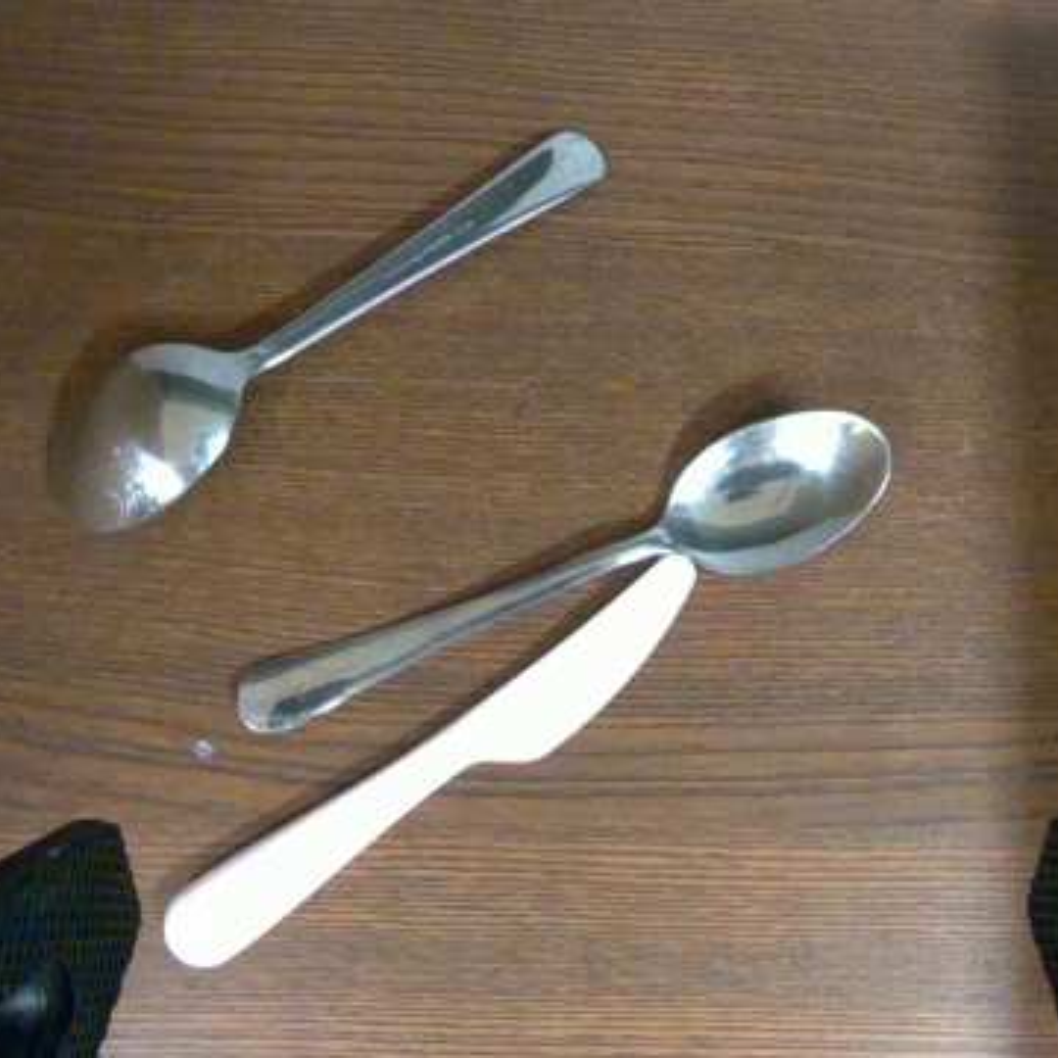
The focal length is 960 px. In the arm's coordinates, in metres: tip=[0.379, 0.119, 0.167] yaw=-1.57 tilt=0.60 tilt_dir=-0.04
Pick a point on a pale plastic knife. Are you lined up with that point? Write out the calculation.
Pale plastic knife: at (512, 730)
Where the gripper would land, going straight down: (569, 737)
Gap right in the image ≈ -0.016 m
Gap up in the image ≈ 0.002 m
Image right, in the arm's axes = (cos(yaw), sin(yaw)) = (cos(-1.57), sin(-1.57)) = (0.001, -1.000)
Image up, in the arm's axes = (-sin(yaw), cos(yaw)) = (1.000, 0.001)
Move = gap right × image right + gap up × image up = -0.016 × (0.001, -1.000) + 0.002 × (1.000, 0.001) = (0.002, 0.016) m
Goal = tip + move = (0.379, 0.119) + (0.002, 0.016) = (0.381, 0.135) m
Distance to move = √(0.002² + 0.016²) = 0.016 m
Lined up (within 0.02 m)? 0.016 < 0.02, so yes
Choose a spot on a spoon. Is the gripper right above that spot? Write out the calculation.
Spoon: at (786, 480)
Where the gripper would land, going straight down: (569, 737)
Gap right in the image ≈ 0.062 m
Gap up in the image ≈ 0.074 m
Image right, in the arm's axes = (cos(yaw), sin(yaw)) = (cos(-1.57), sin(-1.57)) = (0.001, -1.000)
Image up, in the arm's axes = (-sin(yaw), cos(yaw)) = (1.000, 0.001)
Move = gap right × image right + gap up × image up = 0.062 × (0.001, -1.000) + 0.074 × (1.000, 0.001) = (0.074, -0.062) m
Goal = tip + move = (0.379, 0.119) + (0.074, -0.062) = (0.453, 0.057) m
Distance to move = √(0.074² + (-0.062)²) = 0.097 m
Lined up (within 0.02 m)? 0.097 ≥ 0.02, so no
